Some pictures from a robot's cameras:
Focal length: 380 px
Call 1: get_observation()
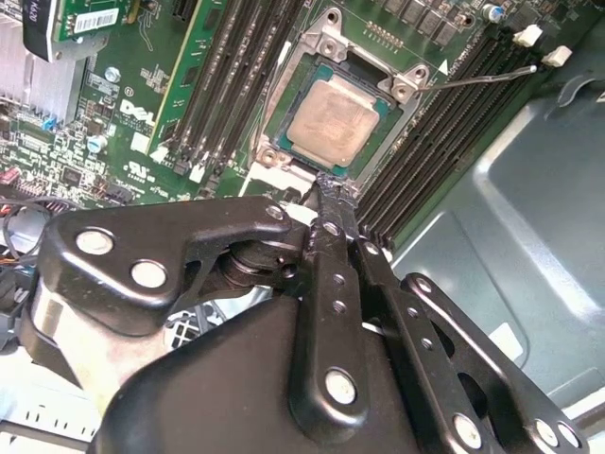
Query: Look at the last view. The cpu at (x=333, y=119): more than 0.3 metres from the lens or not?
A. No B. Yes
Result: A. No
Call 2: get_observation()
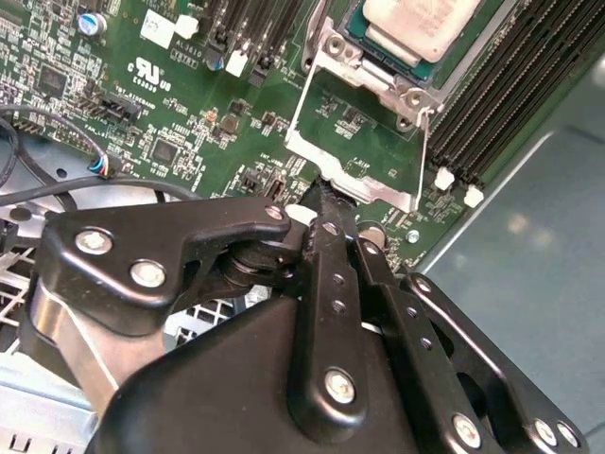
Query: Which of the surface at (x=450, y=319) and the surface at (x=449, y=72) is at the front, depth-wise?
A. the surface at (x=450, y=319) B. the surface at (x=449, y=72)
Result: A. the surface at (x=450, y=319)
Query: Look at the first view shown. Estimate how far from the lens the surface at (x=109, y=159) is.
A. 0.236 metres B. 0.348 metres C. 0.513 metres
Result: A. 0.236 metres
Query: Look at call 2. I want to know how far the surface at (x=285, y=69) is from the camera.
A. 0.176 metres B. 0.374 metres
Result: A. 0.176 metres
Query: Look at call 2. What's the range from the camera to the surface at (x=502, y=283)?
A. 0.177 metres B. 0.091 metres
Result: A. 0.177 metres
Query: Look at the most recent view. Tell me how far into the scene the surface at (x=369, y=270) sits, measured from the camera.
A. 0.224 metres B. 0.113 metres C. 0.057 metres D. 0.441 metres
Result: B. 0.113 metres
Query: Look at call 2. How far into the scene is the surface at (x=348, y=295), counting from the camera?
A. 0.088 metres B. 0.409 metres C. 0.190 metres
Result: A. 0.088 metres
